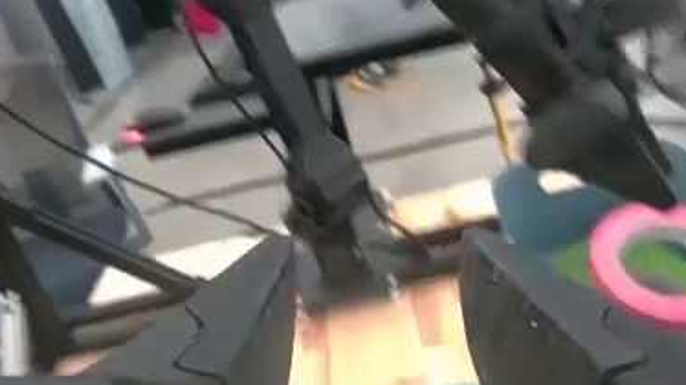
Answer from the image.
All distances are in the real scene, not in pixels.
d(point [622, 274], point [323, 175]) ... 29 centimetres
front-most of point [123, 286], point [622, 274] ... Point [622, 274]
point [611, 143] / point [442, 79] distance ... 314 centimetres
depth of point [442, 79] ... 340 centimetres
